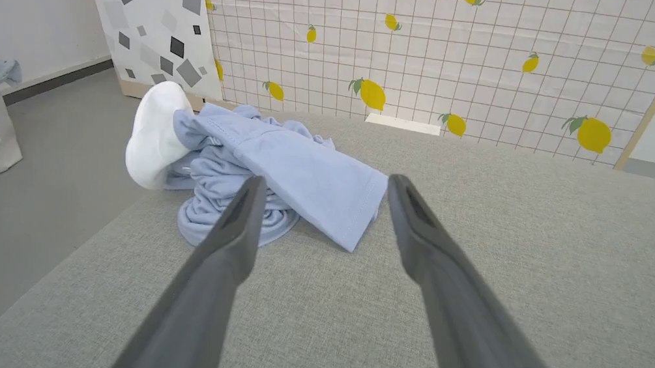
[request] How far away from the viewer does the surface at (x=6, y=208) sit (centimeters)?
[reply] Depth: 84.1 centimeters.
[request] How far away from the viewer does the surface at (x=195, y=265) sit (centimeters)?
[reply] Depth: 7.5 centimeters.
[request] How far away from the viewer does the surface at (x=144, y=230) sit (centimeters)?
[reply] Depth: 30.6 centimeters.
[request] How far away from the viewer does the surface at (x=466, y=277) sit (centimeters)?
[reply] Depth: 7.1 centimeters.
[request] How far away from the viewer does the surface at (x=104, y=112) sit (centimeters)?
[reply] Depth: 131.9 centimeters.
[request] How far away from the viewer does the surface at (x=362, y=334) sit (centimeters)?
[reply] Depth: 22.2 centimeters.
